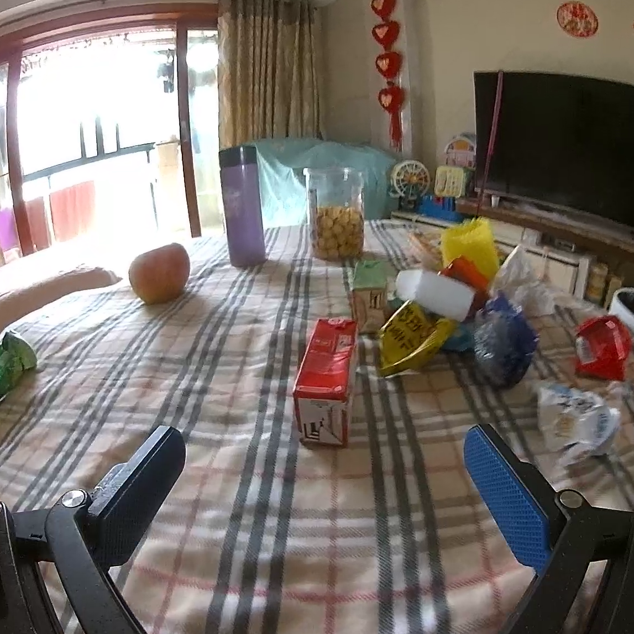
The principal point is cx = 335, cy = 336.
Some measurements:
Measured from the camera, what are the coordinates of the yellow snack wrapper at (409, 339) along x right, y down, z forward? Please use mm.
(68, 7, 256)

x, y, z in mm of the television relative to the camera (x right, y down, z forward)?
(1194, -859, 1064)

